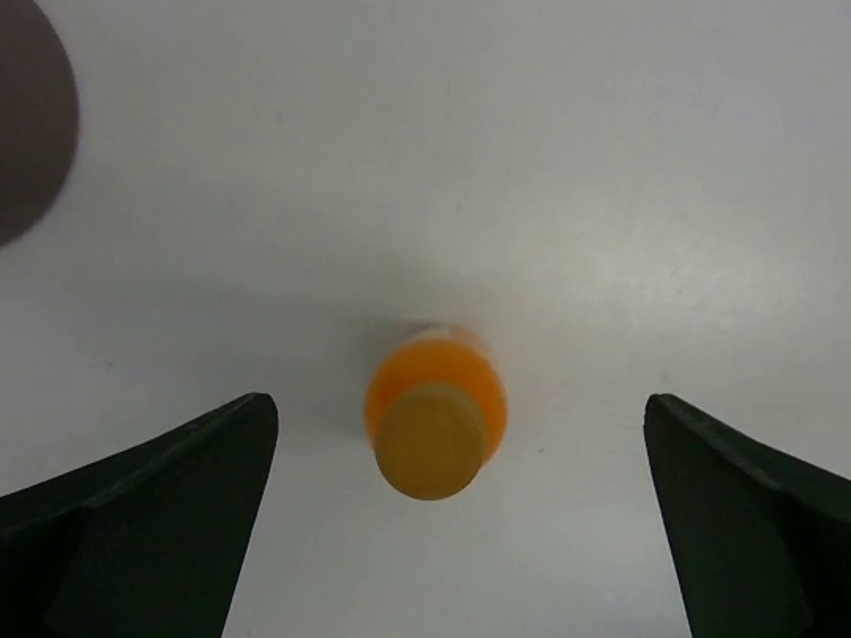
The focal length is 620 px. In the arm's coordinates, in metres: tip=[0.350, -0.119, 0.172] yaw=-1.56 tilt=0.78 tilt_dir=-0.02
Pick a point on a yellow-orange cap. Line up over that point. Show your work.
Yellow-orange cap: at (431, 436)
Spot straight below the gripper: (462, 347)
Offset right in the picture ≈ -0.010 m
Offset up in the picture ≈ -0.025 m
Picture right, in the arm's axes = (cos(yaw), sin(yaw)) = (cos(-1.56), sin(-1.56)) = (0.011, -1.000)
Picture up, in the arm's axes = (-sin(yaw), cos(yaw)) = (1.000, 0.011)
Move = offset right * picture right + offset up * picture up = -0.010 * (0.011, -1.000) + (-0.025) * (1.000, 0.011) = (-0.025, 0.010) m
Goal = tip + move = (0.350, -0.119) + (-0.025, 0.010) = (0.325, -0.109) m
Distance to move = sqrt((-0.025)^2 + 0.010^2) = 0.027 m
Lined up already (within 0.02 m)? 0.027 >= 0.02, so no
